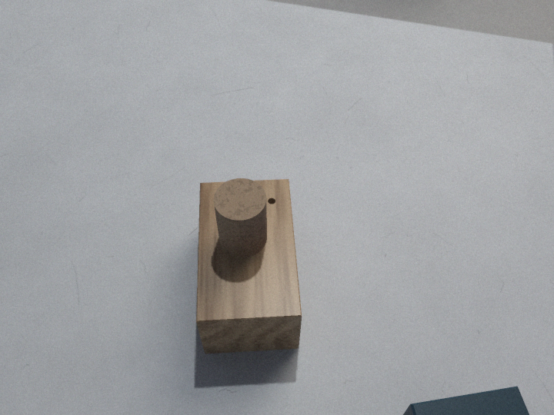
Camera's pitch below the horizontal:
54°
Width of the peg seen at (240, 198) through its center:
2.4 centimetres
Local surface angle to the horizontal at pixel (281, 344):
90°
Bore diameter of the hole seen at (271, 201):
0.4 centimetres
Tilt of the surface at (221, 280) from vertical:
90°
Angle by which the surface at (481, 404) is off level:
0°
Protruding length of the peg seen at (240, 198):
3.3 centimetres
